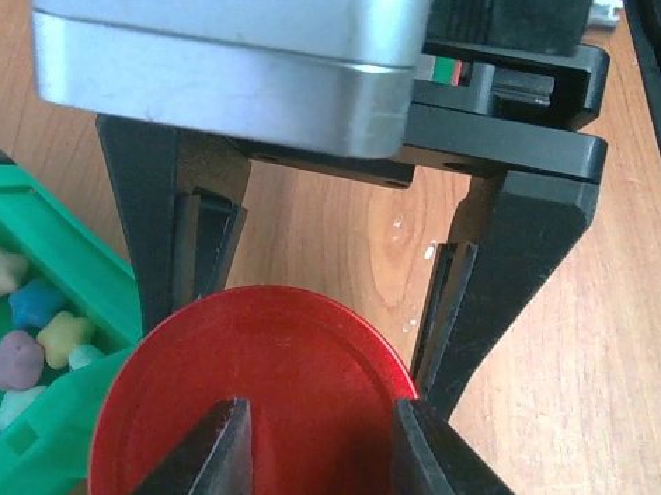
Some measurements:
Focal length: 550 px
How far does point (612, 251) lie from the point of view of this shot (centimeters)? 25.2 cm
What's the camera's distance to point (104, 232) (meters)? 0.254 m
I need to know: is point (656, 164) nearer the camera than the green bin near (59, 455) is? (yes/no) no
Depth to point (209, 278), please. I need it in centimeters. 16.0 cm
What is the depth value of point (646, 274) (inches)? 9.7 in
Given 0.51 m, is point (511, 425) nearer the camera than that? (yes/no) yes
